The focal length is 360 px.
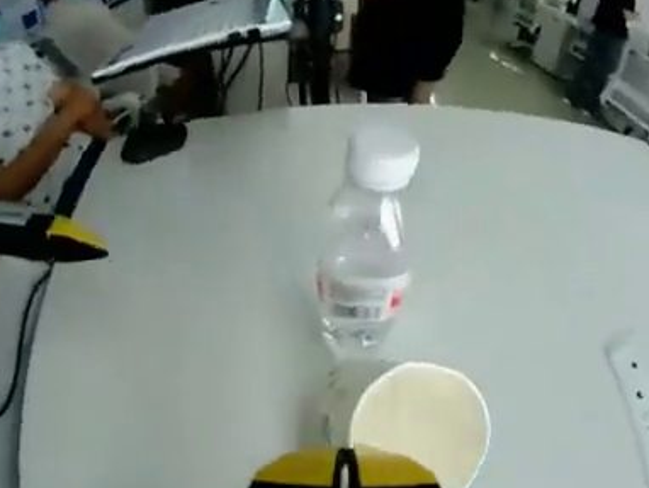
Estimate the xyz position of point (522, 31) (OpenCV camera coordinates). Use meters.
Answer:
(2.278, -2.651, 3.235)

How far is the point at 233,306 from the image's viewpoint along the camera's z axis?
0.969 ft

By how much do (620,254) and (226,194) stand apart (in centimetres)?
50.4

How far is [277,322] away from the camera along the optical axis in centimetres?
28.7

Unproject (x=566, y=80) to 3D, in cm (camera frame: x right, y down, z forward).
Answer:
(240.8, -177.8, 275.7)

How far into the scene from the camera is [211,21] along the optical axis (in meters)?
0.435

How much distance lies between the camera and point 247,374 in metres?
0.256

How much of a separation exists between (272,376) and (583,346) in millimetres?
294

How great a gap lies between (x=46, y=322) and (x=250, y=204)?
256 millimetres

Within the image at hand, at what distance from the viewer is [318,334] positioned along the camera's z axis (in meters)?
0.280

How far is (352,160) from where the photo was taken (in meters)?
0.151

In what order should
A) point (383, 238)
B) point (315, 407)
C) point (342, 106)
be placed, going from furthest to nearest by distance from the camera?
point (342, 106) > point (315, 407) > point (383, 238)

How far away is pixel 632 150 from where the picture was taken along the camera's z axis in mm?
571

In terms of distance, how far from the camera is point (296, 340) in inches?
10.87

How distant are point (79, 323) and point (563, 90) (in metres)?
3.943

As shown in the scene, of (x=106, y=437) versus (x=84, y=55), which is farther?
(x=84, y=55)

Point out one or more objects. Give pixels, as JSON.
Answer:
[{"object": "white power strip", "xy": [646, 458]}]

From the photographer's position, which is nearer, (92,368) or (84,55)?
(92,368)
